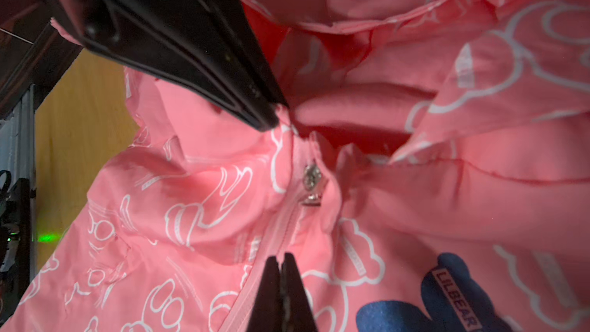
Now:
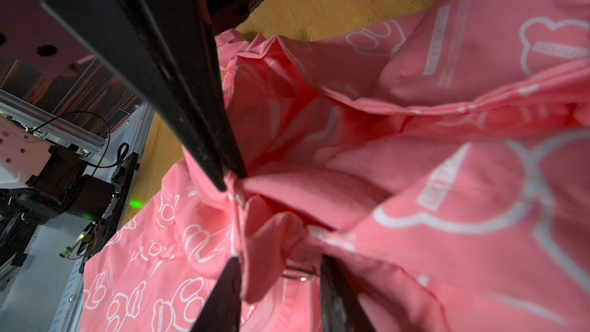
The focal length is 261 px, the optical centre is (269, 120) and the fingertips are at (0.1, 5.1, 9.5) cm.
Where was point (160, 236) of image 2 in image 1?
[100, 260]
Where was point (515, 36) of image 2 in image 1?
out of view
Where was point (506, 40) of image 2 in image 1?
out of view
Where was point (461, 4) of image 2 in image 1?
out of view
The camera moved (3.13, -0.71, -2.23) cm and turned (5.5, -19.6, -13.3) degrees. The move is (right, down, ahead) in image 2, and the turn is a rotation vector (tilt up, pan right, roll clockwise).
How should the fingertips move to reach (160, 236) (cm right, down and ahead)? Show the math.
Match in image 1: (100, 260)
Lens distortion: small, but non-square pixels can throw off triangulation
Depth by eye: about 29.9 cm
Right of the camera: about -12.6 cm
Down from the camera: about 12.5 cm
Offset = (right, down, depth) - fingertips = (-12.6, 12.5, 29.9) - (0.1, 5.1, 9.5) = (-12.7, 7.4, 20.4) cm
Would closing now pinch that exact spot? no
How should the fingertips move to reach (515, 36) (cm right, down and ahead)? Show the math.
Match in image 1: out of view, so can't triangulate
Depth by eye: about 11.3 cm
Right of the camera: about 10.7 cm
Down from the camera: about -3.4 cm
Offset = (right, down, depth) - fingertips = (10.7, -3.4, 11.3) - (0.1, 5.1, 9.5) = (10.6, -8.5, 1.8) cm
Would closing now pinch that exact spot? no
